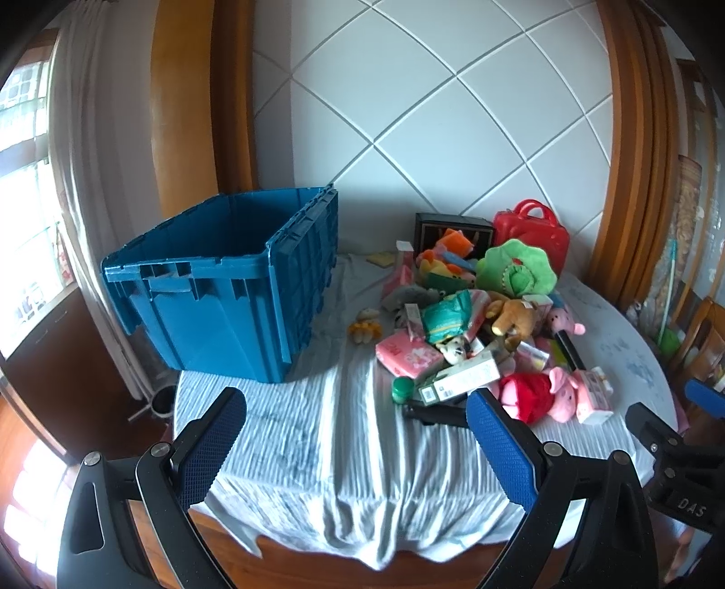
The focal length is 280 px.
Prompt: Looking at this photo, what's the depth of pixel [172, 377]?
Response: 137.9 centimetres

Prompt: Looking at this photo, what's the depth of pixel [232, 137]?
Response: 78.5 centimetres

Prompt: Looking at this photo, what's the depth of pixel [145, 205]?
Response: 106.0 centimetres

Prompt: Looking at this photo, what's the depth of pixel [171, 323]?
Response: 47.0 centimetres

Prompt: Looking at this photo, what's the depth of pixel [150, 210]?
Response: 107.6 centimetres

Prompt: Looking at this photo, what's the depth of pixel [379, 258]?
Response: 105.4 centimetres

